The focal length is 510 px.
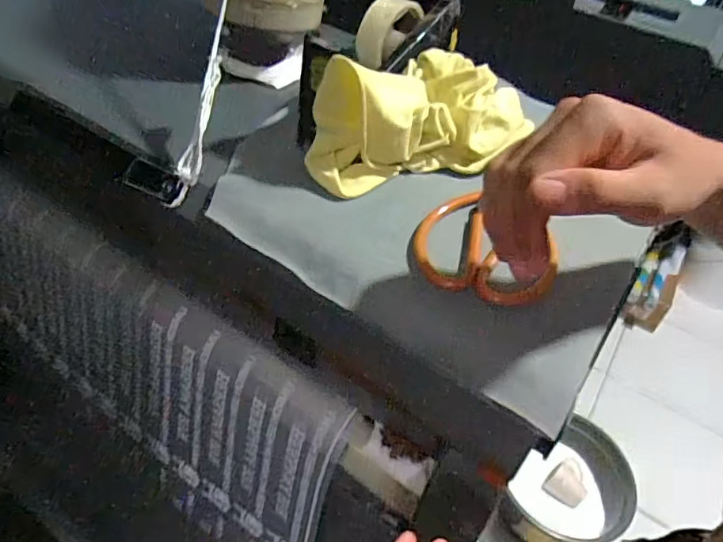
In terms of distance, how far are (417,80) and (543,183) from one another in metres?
0.244

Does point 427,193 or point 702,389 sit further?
point 702,389

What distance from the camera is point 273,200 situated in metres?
0.420

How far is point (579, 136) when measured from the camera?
9.56 inches

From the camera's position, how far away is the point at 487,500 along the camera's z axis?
1.315ft

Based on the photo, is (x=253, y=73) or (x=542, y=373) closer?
(x=542, y=373)

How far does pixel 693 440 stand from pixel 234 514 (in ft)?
5.178

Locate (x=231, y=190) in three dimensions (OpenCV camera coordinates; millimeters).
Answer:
(-106, -68, 427)

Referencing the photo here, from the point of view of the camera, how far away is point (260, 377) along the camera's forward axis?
0.493m

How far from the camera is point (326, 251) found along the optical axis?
0.393 metres

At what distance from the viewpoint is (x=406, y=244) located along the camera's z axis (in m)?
0.398

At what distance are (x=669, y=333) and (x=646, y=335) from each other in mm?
77

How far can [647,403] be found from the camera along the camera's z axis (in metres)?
1.743

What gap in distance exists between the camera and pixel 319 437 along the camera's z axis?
46.4 cm

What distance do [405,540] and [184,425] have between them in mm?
352

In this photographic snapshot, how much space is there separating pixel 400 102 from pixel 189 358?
0.330 meters

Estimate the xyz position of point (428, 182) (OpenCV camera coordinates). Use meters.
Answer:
(0.059, -0.079, 0.441)

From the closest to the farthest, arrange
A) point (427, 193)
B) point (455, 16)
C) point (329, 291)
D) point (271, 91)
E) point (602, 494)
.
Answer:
point (329, 291) < point (427, 193) < point (455, 16) < point (271, 91) < point (602, 494)

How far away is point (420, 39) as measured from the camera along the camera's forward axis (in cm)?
45.5

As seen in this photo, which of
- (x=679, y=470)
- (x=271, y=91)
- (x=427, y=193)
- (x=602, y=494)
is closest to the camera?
(x=427, y=193)

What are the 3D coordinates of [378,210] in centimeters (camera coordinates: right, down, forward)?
(1.5, -5.0, 41.7)

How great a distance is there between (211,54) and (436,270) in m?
0.261

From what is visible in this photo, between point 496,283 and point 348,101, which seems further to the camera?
point 348,101
